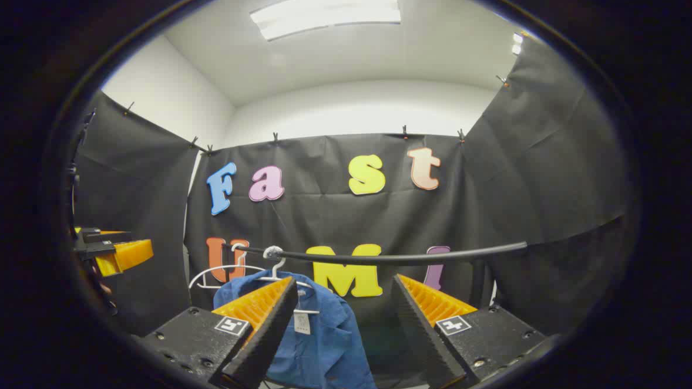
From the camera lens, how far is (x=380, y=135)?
42.82 inches

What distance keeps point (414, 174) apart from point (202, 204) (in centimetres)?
115.7

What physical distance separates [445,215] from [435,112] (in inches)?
50.56

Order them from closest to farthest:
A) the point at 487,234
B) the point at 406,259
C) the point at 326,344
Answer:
the point at 406,259
the point at 326,344
the point at 487,234

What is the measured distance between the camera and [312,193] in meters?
0.944

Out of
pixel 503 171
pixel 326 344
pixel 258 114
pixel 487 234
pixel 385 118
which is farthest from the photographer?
pixel 258 114

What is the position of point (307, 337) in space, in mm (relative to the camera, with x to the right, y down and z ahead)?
(-103, 430, 354)

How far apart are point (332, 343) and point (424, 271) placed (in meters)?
0.629

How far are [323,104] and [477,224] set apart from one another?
1809 mm

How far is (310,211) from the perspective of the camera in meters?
0.906

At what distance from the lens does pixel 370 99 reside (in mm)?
1704

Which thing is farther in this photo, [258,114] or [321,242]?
[258,114]

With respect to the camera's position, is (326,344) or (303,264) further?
(303,264)

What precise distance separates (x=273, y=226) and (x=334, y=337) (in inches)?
26.76

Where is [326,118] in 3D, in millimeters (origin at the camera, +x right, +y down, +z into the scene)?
(-178, -821, 1655)

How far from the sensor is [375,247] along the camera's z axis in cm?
82.7

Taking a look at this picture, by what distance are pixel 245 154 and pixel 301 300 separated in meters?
0.951

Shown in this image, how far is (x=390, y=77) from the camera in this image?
71.83 inches

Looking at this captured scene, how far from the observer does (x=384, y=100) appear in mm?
1668

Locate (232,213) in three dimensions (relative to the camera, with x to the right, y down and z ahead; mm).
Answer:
(-583, 102, 841)

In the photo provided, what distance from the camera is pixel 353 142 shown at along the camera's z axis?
1062 mm

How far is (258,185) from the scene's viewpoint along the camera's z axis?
925 millimetres

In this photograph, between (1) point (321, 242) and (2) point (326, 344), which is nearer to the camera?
(2) point (326, 344)
